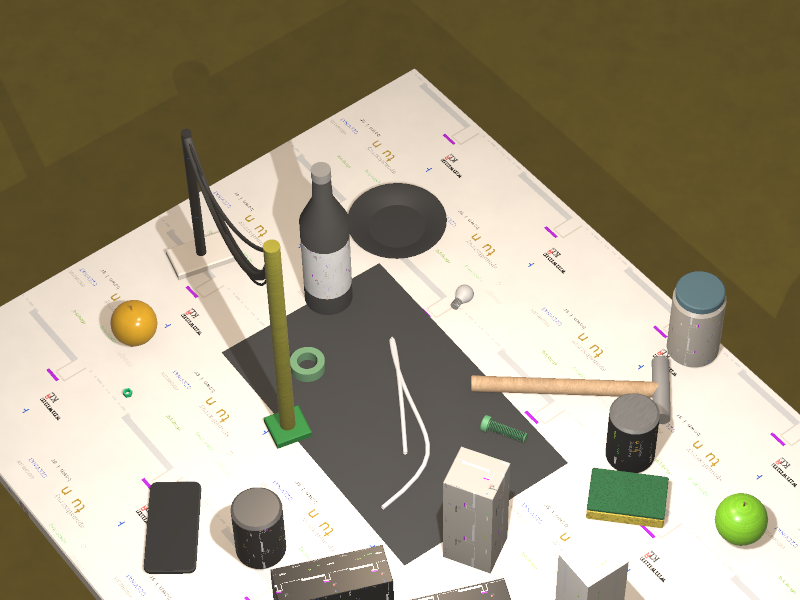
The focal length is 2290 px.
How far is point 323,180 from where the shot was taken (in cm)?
339.5

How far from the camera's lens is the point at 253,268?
10.818ft

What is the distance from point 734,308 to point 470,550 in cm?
166.7

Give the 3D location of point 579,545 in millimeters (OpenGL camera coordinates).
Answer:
(244, -333, -3107)

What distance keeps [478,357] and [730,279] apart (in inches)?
56.03

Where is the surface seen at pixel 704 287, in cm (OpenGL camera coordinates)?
(45.8, 1.9, -344.4)

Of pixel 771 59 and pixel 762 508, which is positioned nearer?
pixel 762 508

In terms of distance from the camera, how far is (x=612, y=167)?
5050 millimetres

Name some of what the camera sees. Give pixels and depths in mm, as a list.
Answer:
- box (475,509): 3192 mm

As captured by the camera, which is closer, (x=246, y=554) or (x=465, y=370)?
(x=246, y=554)

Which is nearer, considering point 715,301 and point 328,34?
point 715,301

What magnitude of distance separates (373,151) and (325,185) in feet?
1.42

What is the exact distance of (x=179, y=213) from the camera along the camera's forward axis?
147.49 inches

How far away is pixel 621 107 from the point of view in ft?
16.94

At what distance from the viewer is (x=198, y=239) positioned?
363.7 centimetres

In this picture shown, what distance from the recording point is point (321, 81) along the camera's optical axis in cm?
522.8

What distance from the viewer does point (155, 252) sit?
3695 mm

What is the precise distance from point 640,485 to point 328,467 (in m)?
0.47
